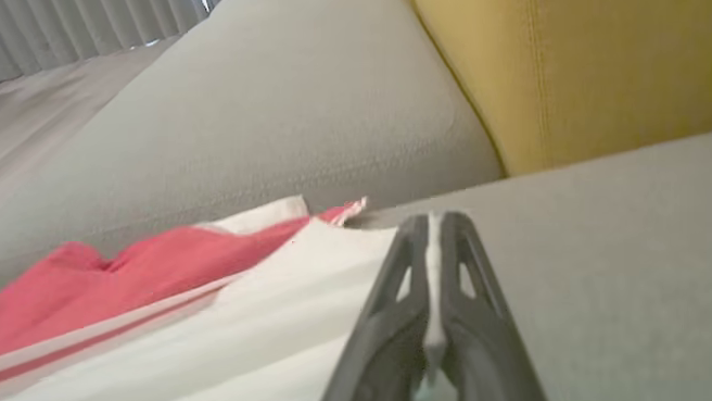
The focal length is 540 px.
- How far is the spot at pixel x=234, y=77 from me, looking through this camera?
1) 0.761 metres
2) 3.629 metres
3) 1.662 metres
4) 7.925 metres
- 1
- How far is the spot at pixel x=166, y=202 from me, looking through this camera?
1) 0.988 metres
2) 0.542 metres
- 2
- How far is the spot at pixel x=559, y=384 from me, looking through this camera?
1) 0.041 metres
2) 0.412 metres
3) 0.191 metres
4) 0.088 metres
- 3
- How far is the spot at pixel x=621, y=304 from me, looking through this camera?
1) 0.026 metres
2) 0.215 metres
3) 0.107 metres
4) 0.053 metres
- 2
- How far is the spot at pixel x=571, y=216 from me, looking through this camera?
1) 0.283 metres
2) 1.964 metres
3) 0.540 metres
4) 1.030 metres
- 1
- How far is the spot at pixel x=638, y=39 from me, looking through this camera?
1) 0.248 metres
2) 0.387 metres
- 2
